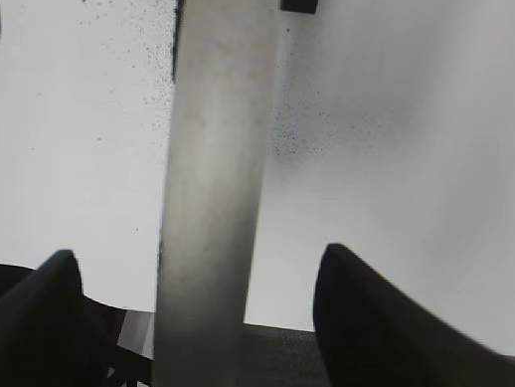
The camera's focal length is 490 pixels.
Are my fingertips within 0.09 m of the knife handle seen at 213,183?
yes
